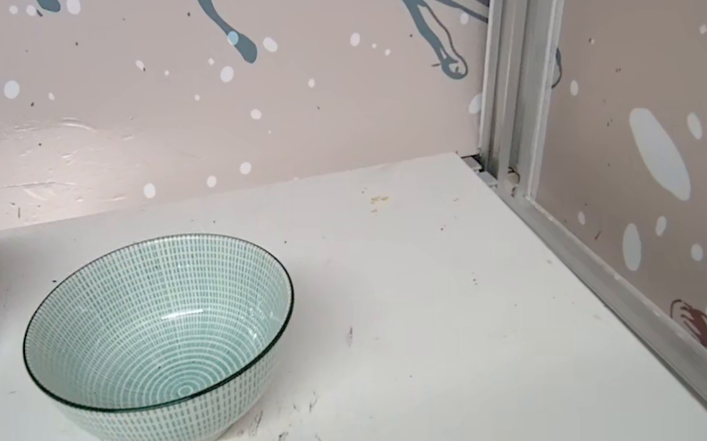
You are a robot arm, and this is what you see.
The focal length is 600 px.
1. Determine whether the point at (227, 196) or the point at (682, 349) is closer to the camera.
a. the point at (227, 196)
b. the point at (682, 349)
b.
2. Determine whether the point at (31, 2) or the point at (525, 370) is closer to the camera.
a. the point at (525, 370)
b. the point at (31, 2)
a.
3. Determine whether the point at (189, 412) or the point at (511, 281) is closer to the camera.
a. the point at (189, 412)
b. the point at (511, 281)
a.
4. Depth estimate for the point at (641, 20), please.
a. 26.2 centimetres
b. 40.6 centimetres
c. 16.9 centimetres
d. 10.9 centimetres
b.
